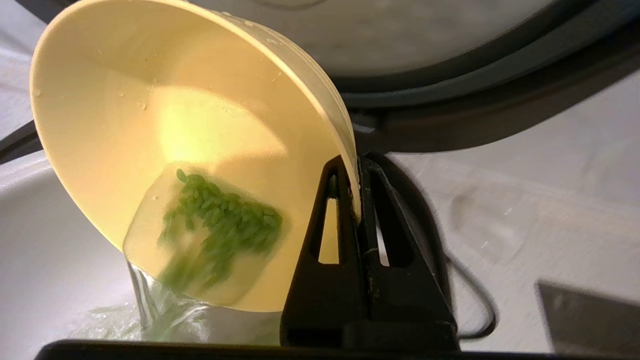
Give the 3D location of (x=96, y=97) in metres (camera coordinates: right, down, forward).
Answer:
(-0.111, -0.041, 0.157)

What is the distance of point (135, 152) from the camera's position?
18.2 centimetres

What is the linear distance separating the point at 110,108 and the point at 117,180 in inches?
1.57

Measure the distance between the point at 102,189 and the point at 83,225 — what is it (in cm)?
17.5

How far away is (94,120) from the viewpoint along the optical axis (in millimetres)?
163

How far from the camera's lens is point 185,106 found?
0.583 ft

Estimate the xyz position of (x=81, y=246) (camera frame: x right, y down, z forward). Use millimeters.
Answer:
(-225, 62, 299)

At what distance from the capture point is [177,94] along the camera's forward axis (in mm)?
175

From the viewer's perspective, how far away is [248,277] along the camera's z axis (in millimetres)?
179

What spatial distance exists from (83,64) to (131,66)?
2.0cm

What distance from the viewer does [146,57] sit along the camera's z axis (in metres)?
0.154

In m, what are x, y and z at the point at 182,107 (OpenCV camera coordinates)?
(-0.077, -0.040, 0.178)

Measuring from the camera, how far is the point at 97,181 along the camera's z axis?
0.564ft

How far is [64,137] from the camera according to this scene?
0.155 m

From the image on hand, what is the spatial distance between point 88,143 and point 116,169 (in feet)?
0.064

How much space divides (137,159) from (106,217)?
36 mm

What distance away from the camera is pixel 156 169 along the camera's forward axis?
18.9 cm
